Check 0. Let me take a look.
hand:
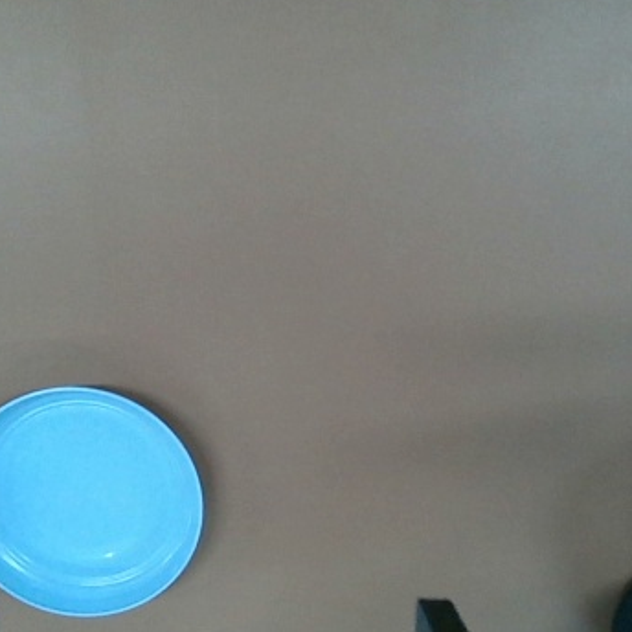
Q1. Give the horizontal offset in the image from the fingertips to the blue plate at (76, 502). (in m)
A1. Left 0.136 meters.

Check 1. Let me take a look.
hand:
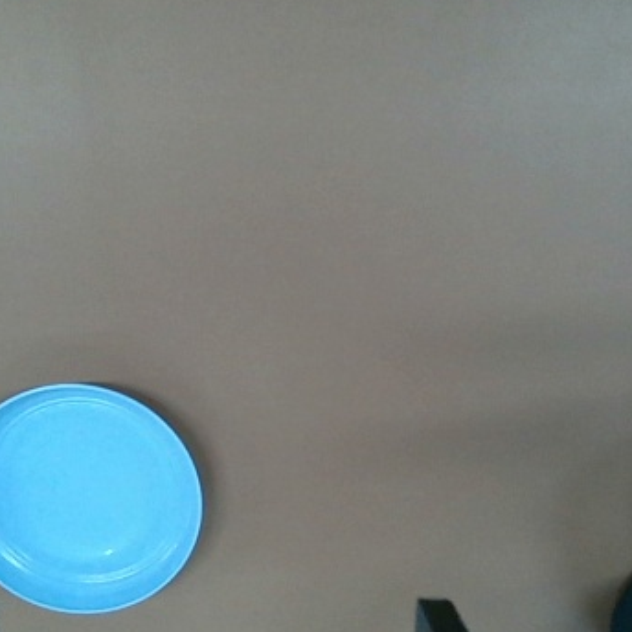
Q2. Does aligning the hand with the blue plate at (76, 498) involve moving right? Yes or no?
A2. No.

